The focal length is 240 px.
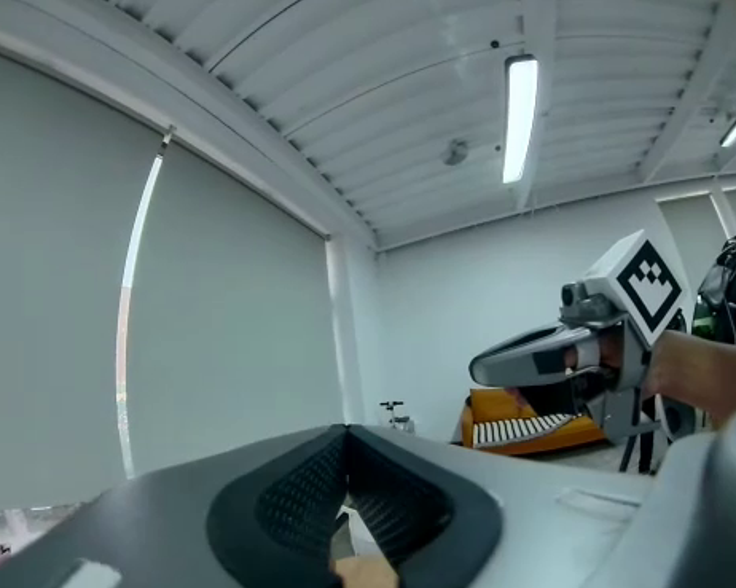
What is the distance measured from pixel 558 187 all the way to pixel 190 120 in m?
3.870

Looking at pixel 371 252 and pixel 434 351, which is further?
pixel 371 252

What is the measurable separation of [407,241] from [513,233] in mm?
1438

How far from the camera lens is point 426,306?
122.36 inches

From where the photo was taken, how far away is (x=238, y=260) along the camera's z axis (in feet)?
4.578

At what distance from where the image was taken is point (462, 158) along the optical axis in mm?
1657

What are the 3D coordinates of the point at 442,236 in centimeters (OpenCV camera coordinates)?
(103.3, -80.6, 325.8)

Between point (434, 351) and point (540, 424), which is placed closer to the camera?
point (540, 424)

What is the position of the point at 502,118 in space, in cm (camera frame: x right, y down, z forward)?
(114.3, -149.2, 166.2)

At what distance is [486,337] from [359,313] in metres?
1.608

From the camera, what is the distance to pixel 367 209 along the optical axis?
278.1 cm

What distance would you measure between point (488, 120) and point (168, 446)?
2992mm

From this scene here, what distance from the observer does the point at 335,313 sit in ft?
7.768

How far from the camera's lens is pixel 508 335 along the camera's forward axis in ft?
8.723

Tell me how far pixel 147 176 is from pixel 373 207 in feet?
7.454

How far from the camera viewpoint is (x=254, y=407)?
121.3 cm

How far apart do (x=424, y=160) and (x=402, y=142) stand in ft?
1.107

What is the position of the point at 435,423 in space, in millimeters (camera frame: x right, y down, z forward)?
(867, 1606, 2707)

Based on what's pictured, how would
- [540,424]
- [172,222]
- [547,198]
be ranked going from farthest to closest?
[547,198], [540,424], [172,222]

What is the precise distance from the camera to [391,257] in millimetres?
3459

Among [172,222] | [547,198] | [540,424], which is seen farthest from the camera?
[547,198]

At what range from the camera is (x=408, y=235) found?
3.272m
